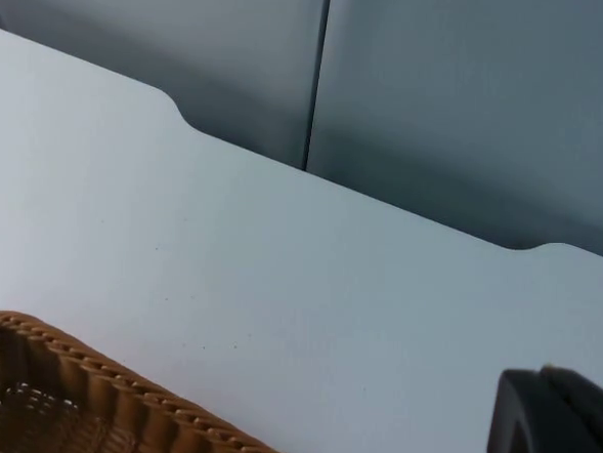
Question: From the camera, how far is the surface at x=509, y=287? Roughly is fine.
Answer: 59 cm.

Question: please estimate depth for the surface at x=417, y=274
Roughly is fine.
Answer: 59 cm.

Question: Can you tell if the grey partition wall near x=436, y=94 is more than 24 cm away from the camera? Return a boolean.
Answer: True

Question: What's the distance from my viewpoint to the surface at x=303, y=46? Roughly is fine.
Answer: 59 cm.

